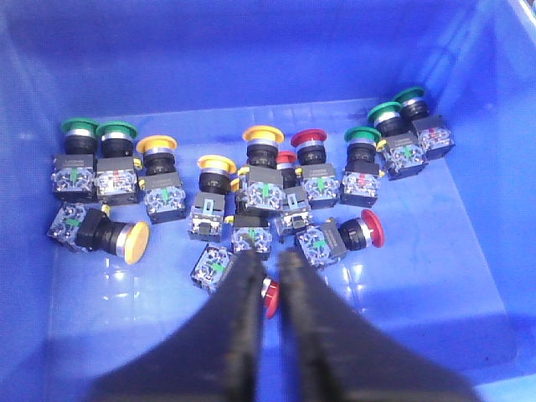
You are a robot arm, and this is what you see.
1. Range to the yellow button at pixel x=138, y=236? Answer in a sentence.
From where the picture was taken, the yellow button at pixel x=138, y=236 is about 35cm away.
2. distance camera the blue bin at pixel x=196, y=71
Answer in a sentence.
The z-distance from the camera to the blue bin at pixel x=196, y=71 is 39cm.
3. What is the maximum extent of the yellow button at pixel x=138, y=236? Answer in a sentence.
The real-world length of the yellow button at pixel x=138, y=236 comes to approximately 4cm.
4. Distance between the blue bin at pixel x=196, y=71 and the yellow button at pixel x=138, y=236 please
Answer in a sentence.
A straight line from the blue bin at pixel x=196, y=71 to the yellow button at pixel x=138, y=236 would be 16cm long.
